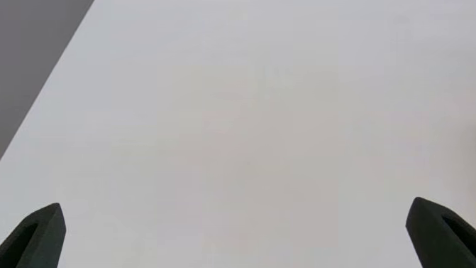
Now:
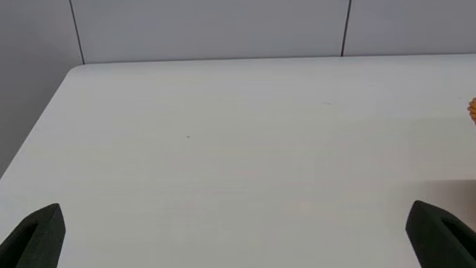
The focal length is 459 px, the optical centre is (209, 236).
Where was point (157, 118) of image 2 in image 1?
[211, 24]
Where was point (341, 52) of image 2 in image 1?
out of view
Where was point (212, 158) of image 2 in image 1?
[268, 77]
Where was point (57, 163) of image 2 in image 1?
[104, 69]
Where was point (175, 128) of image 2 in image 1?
[230, 37]
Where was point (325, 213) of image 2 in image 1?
[384, 150]
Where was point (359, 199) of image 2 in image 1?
[423, 137]
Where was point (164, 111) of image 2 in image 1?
[220, 16]
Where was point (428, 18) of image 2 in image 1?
out of view
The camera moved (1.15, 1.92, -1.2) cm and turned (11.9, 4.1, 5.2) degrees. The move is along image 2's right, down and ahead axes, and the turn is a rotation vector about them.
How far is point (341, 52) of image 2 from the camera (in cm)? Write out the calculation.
Same point in image 1: out of view, so can't triangulate
Estimated depth: about 70.0 cm
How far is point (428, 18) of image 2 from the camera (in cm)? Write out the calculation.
Same point in image 1: out of view, so can't triangulate
Estimated depth: about 66.5 cm
